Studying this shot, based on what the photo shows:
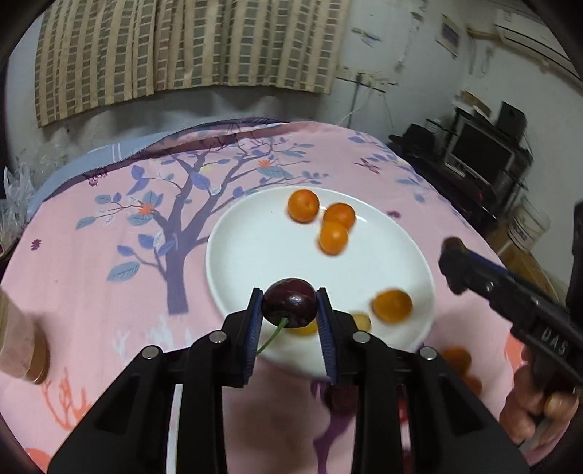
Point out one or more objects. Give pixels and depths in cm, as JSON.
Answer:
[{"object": "white plate", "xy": [255, 255], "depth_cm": 24.7}]

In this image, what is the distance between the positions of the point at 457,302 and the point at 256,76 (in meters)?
0.98

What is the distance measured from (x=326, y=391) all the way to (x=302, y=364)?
0.141 ft

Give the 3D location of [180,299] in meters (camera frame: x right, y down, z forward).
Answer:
(-0.106, 0.058, 0.197)

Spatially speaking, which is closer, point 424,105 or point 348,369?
point 348,369

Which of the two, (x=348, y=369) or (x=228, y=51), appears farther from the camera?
(x=228, y=51)

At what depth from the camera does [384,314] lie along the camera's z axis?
0.640ft

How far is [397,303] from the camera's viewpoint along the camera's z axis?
0.623ft

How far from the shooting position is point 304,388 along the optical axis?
15.7 centimetres

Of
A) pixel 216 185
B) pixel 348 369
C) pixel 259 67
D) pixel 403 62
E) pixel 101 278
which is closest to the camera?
pixel 348 369

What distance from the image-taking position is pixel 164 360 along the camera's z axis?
65 mm

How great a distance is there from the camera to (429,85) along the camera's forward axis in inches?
38.42

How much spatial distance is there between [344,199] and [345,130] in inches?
16.58

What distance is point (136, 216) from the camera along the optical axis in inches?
10.48

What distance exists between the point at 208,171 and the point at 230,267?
222 mm

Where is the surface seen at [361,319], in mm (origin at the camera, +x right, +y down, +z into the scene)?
(64, 70, 181)

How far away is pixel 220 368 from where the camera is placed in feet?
0.22

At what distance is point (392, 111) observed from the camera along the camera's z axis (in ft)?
3.57
